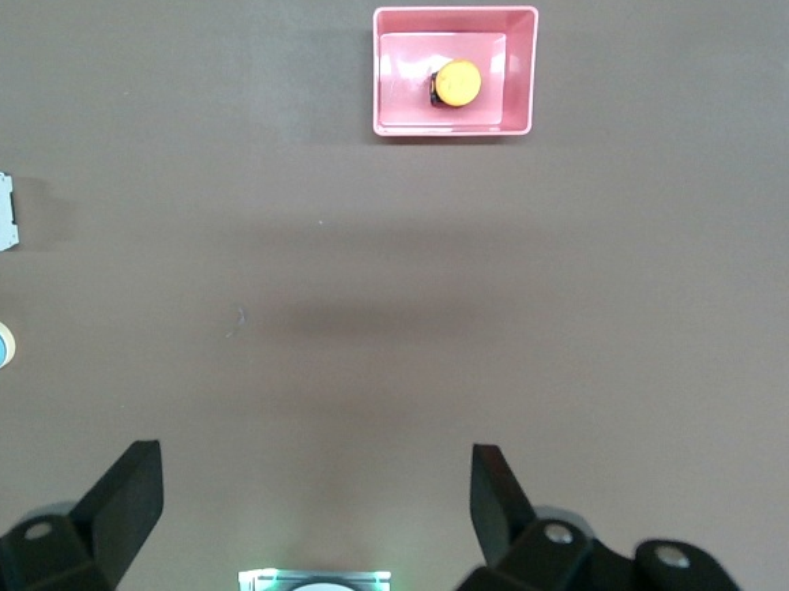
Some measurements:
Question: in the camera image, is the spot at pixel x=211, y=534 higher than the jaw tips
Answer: no

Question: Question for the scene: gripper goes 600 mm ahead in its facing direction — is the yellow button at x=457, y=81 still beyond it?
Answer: no

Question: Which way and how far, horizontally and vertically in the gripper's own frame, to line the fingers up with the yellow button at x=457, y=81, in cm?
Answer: right: 10.1 cm, up: 18.5 cm

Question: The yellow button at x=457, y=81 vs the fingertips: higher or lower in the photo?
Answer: higher

